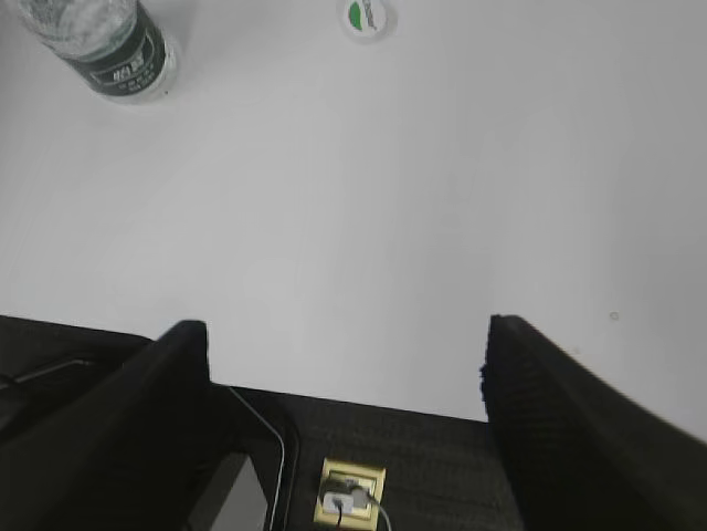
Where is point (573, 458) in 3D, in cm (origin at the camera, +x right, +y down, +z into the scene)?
(3.2, 3.1, 8.0)

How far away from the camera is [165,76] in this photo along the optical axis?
36.3 cm

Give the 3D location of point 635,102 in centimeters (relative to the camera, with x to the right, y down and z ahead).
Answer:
(20.1, -10.3, 39.4)

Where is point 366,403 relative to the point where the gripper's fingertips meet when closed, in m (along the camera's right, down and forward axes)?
(0.008, 0.081, 0.246)

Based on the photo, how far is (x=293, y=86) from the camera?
0.38 metres

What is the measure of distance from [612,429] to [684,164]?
38.3 cm

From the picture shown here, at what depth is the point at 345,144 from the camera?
1.256ft

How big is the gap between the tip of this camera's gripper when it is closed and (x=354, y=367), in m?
0.25

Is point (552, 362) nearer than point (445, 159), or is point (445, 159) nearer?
point (552, 362)

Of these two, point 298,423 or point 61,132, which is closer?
point 61,132

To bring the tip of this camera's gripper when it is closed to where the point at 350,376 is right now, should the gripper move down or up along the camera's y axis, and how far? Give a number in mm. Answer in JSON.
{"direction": "down", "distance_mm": 63}

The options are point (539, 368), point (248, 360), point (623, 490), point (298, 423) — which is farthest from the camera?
point (298, 423)

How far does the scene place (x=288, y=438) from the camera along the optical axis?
96.6 centimetres

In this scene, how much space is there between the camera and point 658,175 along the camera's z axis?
39.0 centimetres

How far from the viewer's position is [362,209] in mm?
379

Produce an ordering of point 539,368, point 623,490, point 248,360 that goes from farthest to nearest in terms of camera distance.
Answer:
point 248,360 > point 539,368 > point 623,490

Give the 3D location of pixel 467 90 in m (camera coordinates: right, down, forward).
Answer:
(0.080, -0.111, 0.390)

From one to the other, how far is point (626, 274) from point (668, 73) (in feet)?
0.49

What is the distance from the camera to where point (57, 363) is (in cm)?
98.2

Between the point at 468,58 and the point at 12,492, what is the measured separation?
387 mm

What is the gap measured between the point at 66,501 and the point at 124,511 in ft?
0.06

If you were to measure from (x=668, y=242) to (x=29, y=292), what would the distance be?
0.44 m

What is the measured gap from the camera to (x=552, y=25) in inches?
15.59

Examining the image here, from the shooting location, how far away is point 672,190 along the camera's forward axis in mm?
390

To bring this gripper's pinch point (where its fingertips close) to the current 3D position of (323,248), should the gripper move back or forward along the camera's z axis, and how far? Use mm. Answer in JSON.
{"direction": "forward", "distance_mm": 254}

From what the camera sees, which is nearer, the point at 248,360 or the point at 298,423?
the point at 248,360
